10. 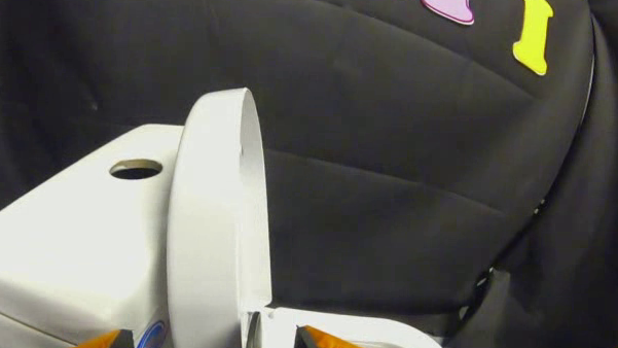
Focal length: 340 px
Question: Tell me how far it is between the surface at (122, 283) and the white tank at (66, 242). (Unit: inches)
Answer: 2.0 inches

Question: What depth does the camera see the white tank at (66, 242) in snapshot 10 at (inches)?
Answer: 5.7 inches

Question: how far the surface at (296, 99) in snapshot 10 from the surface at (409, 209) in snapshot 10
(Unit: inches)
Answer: 18.0 inches

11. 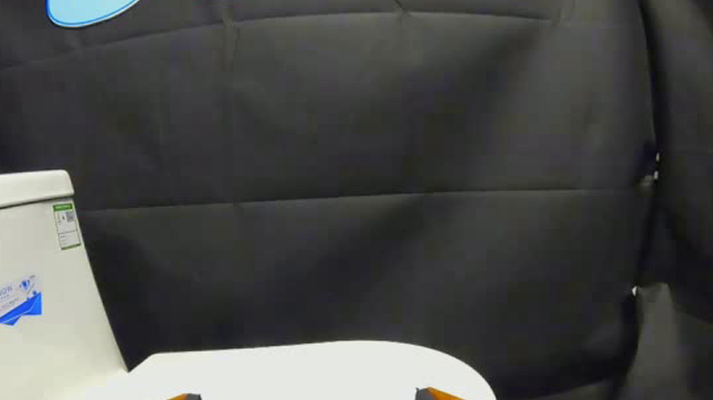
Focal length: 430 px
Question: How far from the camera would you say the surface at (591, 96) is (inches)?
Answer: 32.0 inches

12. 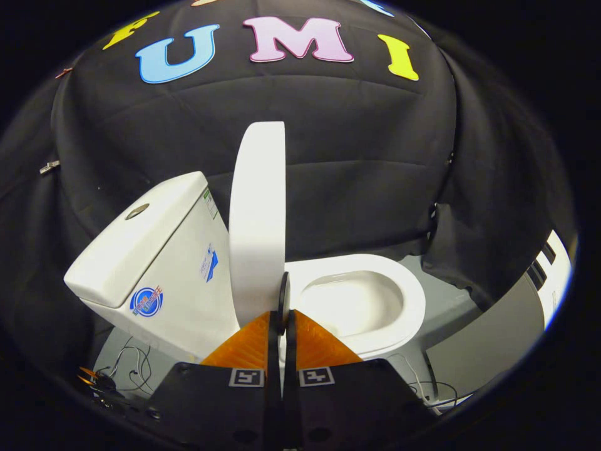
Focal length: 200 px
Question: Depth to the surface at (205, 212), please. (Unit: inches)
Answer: 15.9 inches

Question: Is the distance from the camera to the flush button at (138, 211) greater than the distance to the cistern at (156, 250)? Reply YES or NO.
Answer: YES

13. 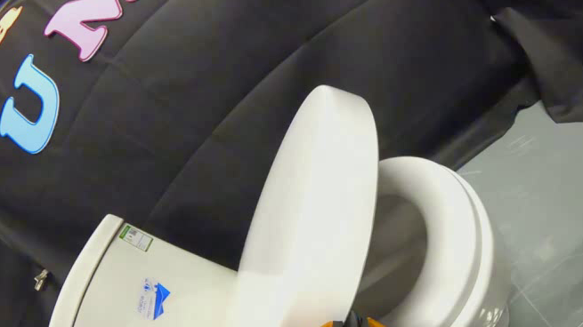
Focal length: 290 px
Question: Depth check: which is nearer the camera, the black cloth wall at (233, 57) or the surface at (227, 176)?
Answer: the black cloth wall at (233, 57)

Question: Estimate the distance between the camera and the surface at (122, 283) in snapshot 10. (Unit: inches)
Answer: 5.2 inches

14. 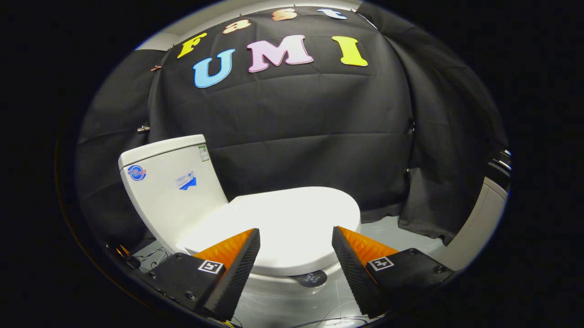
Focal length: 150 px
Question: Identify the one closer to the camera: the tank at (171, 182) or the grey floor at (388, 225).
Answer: the tank

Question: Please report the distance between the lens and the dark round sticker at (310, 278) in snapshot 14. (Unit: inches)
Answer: 6.9 inches

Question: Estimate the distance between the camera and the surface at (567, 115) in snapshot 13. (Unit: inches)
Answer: 24.2 inches

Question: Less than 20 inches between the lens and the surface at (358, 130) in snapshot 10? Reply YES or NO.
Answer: NO

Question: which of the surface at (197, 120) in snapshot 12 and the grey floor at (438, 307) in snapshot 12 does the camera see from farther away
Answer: the grey floor at (438, 307) in snapshot 12

